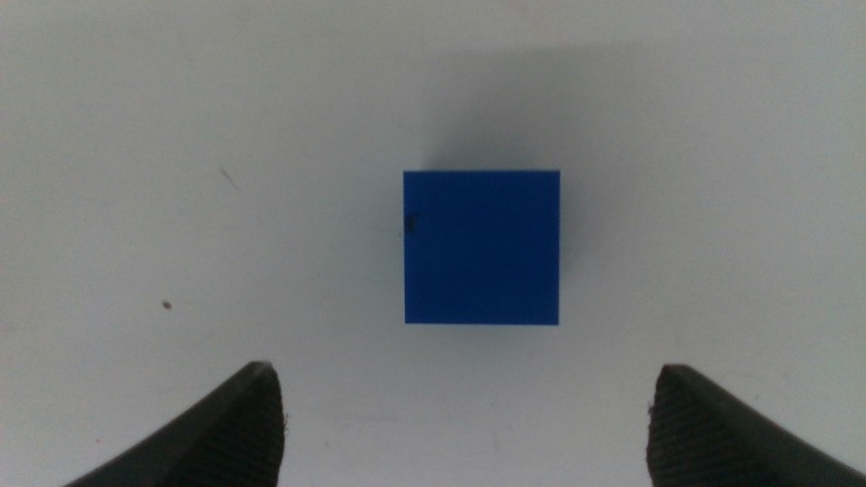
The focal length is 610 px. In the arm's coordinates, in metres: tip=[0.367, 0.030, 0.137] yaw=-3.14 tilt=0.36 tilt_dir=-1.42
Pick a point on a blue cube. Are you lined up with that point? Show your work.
Blue cube: at (479, 214)
Where the gripper would land: (465, 327)
Gap right in the image ≈ 0.005 m
Gap up in the image ≈ 0.042 m
Image right, in the arm's axes = (cos(yaw), sin(yaw)) = (cos(-3.14), sin(-3.14)) = (-1.000, -0.002)
Image up, in the arm's axes = (-sin(yaw), cos(yaw)) = (0.002, -1.000)
Move = gap right * image right + gap up * image up = 0.005 * (-1.000, -0.002) + 0.042 * (0.002, -1.000) = (-0.005, -0.042) m
Goal = tip + move = (0.367, 0.030) + (-0.005, -0.042) = (0.362, -0.012) m
Distance to move = sqrt((-0.005)^2 + (-0.042)^2) = 0.042 m
Lined up (within 0.02 m)? 0.042 >= 0.02, so no
